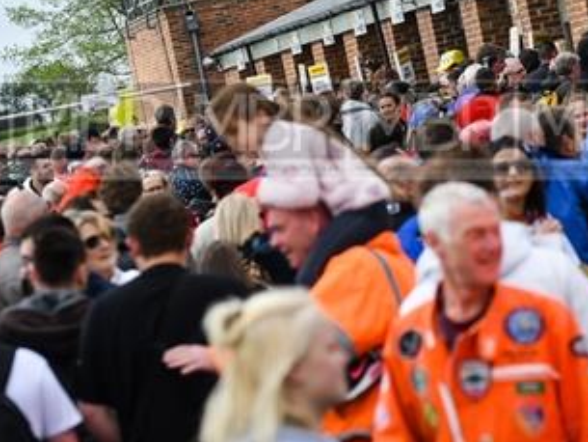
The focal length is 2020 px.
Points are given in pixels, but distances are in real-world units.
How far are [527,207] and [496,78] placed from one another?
28.7 feet

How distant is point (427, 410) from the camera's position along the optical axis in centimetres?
590

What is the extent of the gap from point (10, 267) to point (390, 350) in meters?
3.87

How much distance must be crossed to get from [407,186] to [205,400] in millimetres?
1942

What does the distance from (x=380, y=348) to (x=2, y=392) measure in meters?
1.44

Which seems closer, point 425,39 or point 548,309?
point 548,309

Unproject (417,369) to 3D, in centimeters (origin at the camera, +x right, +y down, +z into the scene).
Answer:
(36, 44, 597)

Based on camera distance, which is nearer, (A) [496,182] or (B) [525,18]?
(A) [496,182]

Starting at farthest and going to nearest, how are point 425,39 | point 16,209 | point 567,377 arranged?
1. point 425,39
2. point 16,209
3. point 567,377

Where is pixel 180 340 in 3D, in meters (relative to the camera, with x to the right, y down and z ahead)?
(-0.40, 0.42, 7.20)

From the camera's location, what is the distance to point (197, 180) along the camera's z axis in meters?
15.2

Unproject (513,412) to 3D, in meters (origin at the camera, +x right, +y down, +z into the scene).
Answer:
(0.62, 0.54, 5.72)

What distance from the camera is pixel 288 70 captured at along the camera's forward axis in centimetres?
4401

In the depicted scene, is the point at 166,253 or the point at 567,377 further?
the point at 166,253

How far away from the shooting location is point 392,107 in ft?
55.0

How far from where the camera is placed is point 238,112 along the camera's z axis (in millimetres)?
8947

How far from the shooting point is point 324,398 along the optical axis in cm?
516

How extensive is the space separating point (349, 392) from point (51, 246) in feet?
5.98

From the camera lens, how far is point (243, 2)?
171 feet

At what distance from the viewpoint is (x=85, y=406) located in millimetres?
7482

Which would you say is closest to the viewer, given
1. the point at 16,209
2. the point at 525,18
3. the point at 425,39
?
the point at 16,209

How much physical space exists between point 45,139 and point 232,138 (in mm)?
22039

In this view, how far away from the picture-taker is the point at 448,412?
19.1ft
